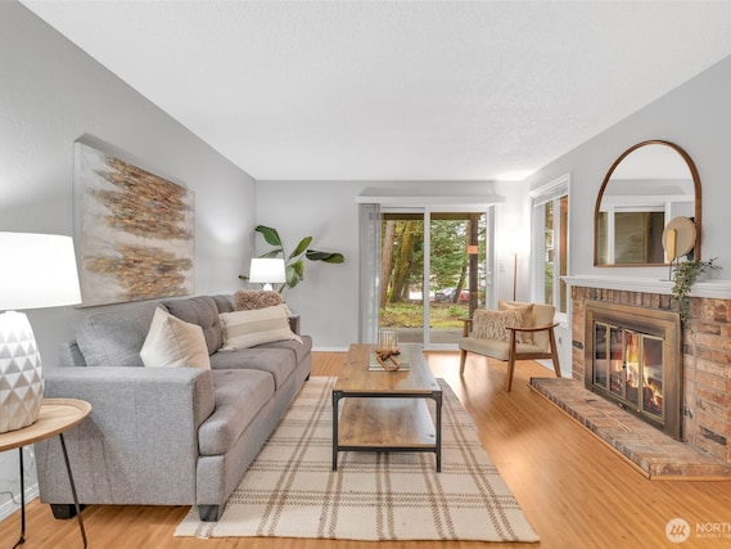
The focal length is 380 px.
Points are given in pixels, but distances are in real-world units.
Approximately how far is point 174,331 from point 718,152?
132 inches

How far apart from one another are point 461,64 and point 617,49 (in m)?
0.85

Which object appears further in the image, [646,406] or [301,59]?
[646,406]

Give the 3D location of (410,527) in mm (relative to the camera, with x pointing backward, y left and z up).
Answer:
(-1692, -203, -1133)

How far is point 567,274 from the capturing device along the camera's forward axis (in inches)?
157

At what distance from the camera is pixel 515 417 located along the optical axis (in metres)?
2.95

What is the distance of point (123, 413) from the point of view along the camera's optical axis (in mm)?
1683

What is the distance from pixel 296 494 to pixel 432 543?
719 millimetres

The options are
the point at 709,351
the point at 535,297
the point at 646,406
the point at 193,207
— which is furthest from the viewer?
the point at 535,297

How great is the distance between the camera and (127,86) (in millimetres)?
2597

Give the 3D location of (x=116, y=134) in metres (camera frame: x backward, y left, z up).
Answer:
(-2.51, 1.62, 0.91)

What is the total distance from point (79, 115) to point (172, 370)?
5.25 feet

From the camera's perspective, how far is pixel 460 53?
2140 mm

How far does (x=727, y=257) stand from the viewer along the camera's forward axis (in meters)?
2.17

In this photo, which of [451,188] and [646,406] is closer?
[646,406]

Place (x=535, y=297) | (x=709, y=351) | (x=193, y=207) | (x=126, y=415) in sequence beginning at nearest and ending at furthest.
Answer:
(x=126, y=415) → (x=709, y=351) → (x=193, y=207) → (x=535, y=297)

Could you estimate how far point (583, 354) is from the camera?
11.5 feet

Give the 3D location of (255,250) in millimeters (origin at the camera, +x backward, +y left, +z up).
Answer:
(-5273, 1522, 336)

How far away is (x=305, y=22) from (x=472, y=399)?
3.03 metres

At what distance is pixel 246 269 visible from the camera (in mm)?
5063

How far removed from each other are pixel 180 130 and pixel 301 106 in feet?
3.96

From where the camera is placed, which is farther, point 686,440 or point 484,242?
point 484,242

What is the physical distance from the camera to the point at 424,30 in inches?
76.7
